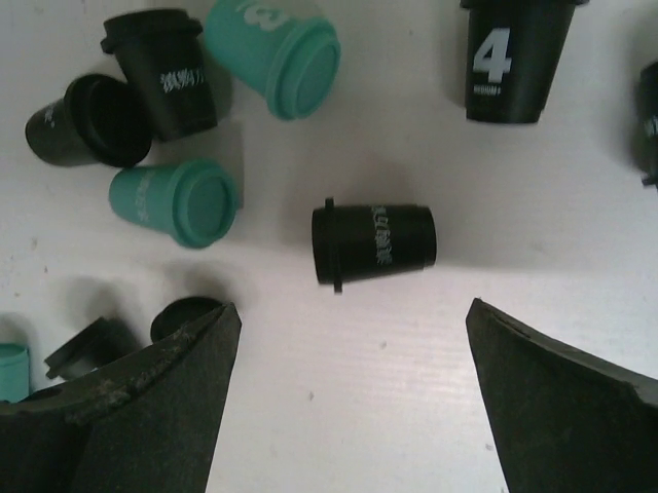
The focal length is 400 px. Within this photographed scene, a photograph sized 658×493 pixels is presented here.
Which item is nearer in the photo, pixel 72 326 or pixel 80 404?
pixel 80 404

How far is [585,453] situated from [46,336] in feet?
0.81

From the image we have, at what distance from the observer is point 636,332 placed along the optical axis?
15.8 cm

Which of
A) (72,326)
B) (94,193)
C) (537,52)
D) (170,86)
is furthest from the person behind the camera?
(72,326)

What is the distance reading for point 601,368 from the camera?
7.7 centimetres

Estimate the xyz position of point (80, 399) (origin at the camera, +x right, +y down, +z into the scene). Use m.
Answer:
(-0.039, 0.024, 0.063)

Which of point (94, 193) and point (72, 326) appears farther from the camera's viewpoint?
point (72, 326)

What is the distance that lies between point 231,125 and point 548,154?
124mm

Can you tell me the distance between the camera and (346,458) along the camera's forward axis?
0.20 metres

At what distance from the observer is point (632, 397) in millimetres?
63

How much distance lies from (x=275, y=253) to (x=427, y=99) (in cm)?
8.9

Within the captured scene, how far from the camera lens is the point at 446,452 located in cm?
19.0

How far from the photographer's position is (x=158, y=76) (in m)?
0.14

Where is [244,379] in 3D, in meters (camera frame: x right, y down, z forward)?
(-0.043, 0.065, 0.200)

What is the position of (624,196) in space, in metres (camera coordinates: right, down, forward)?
(0.108, -0.019, 0.146)

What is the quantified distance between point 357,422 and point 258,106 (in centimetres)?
15.2

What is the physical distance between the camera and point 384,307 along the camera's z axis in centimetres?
17.6

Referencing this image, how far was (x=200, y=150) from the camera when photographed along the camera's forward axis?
0.563 ft

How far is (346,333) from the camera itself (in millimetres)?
183

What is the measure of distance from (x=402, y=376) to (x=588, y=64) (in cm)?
14.2

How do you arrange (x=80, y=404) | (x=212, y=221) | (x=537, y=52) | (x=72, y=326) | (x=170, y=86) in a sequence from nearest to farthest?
(x=80, y=404) < (x=537, y=52) < (x=170, y=86) < (x=212, y=221) < (x=72, y=326)

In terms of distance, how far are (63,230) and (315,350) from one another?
0.14 m
